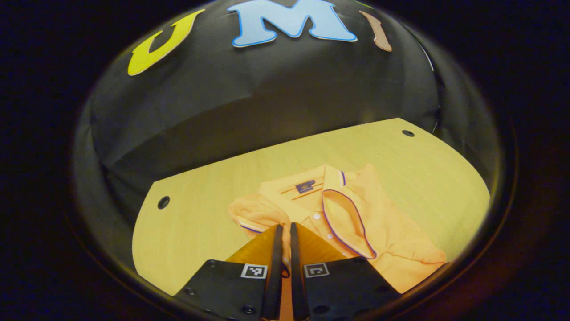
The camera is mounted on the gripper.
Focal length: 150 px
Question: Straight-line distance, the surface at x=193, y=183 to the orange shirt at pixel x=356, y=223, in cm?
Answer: Around 42.1 centimetres

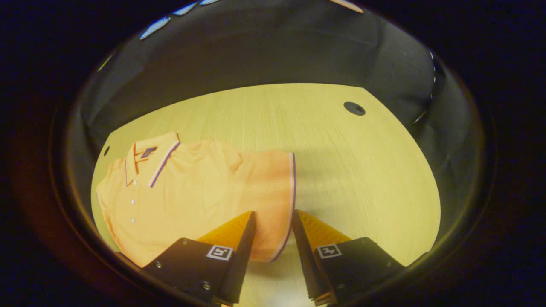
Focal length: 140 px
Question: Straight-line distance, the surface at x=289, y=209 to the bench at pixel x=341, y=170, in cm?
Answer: Around 9.1 centimetres

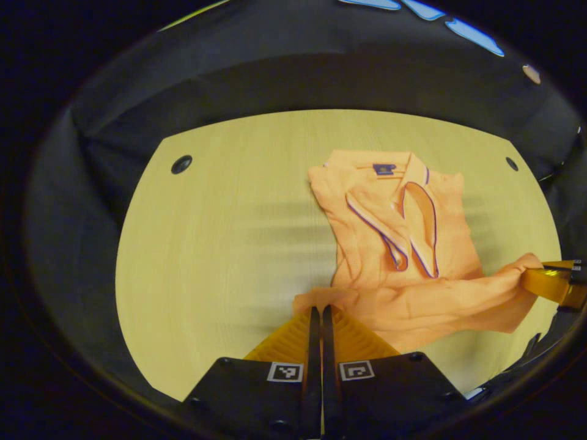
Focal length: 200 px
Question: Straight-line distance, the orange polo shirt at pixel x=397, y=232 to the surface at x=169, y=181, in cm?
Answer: Around 48.0 centimetres

